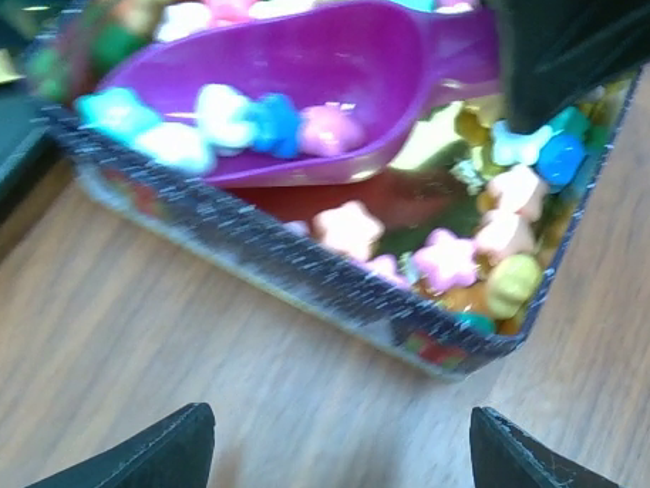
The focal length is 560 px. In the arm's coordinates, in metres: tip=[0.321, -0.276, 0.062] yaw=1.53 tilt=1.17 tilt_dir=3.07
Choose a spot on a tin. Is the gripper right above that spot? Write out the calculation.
Tin: at (279, 266)
Spot straight below the gripper: (335, 441)
Offset right in the picture ≈ -0.021 m
Offset up in the picture ≈ 0.052 m
Picture right, in the arm's axes = (cos(yaw), sin(yaw)) = (cos(1.53), sin(1.53)) = (0.041, 0.999)
Picture up, in the arm's axes = (-sin(yaw), cos(yaw)) = (-0.999, 0.041)
Move = offset right · picture right + offset up · picture up = -0.021 · (0.041, 0.999) + 0.052 · (-0.999, 0.041) = (-0.053, -0.019) m
Target = tip + move = (0.321, -0.276) + (-0.053, -0.019) = (0.268, -0.295) m
Distance to move = √((-0.053)² + (-0.019)²) = 0.056 m
Lined up (within 0.02 m)? 0.056 ≥ 0.02, so no
